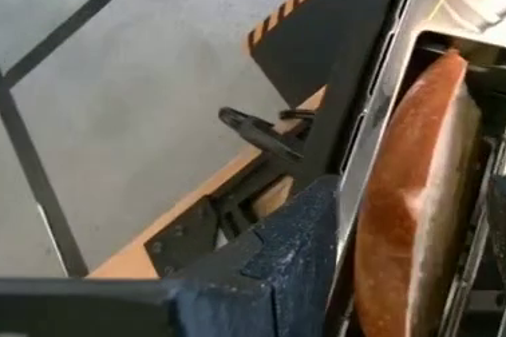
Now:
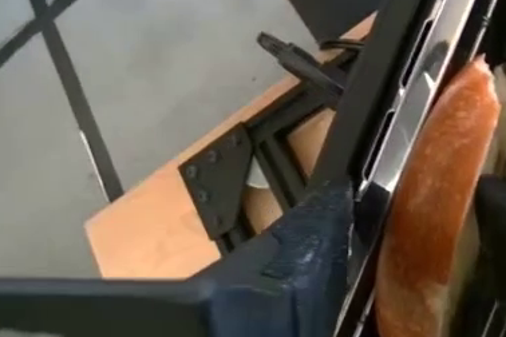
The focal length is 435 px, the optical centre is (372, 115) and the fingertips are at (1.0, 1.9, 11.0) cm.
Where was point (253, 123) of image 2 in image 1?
[218, 195]
